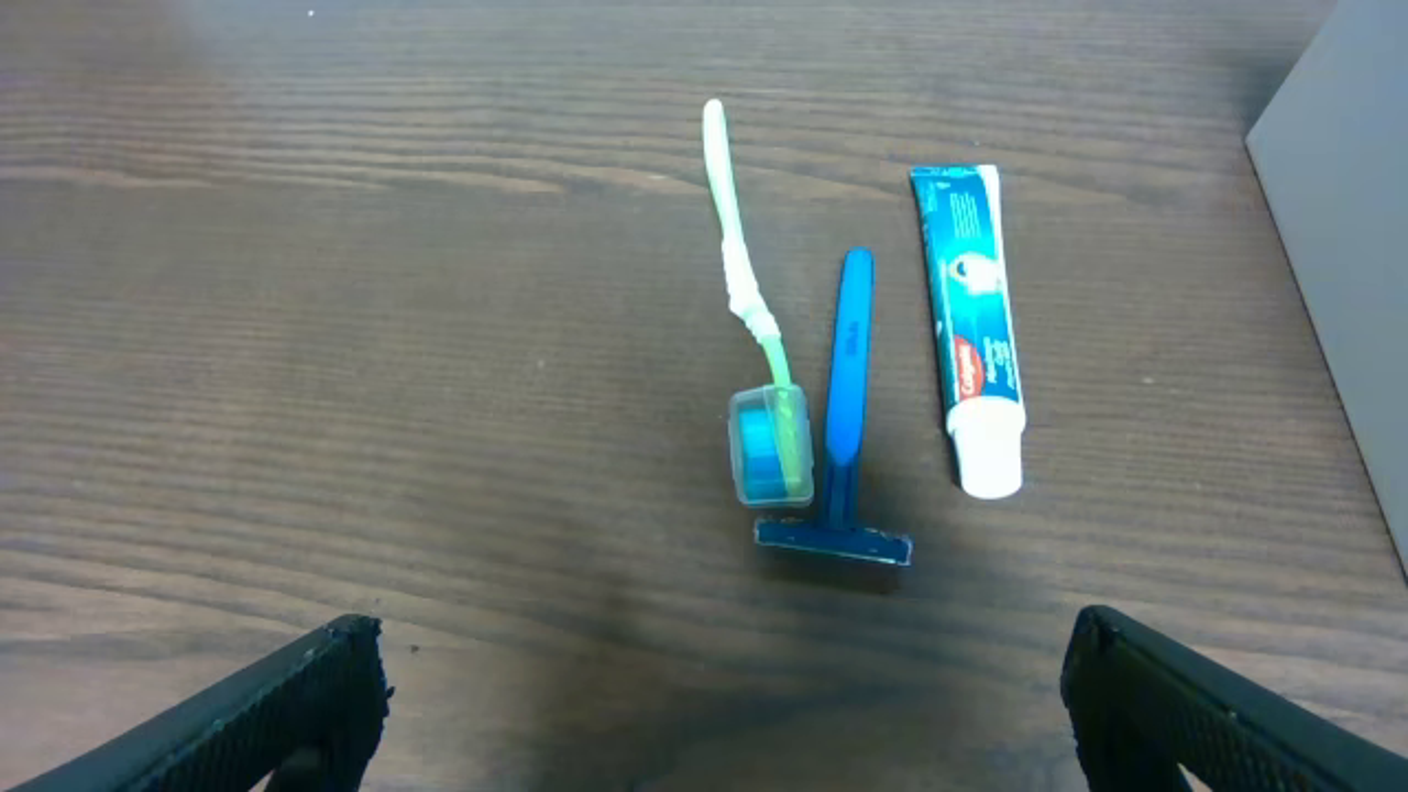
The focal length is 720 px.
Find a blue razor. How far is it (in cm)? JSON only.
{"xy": [828, 535], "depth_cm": 19.5}
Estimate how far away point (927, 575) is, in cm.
19.7
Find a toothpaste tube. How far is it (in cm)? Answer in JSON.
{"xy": [955, 188], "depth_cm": 25.6}
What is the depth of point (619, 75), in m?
0.332
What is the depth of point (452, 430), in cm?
23.1
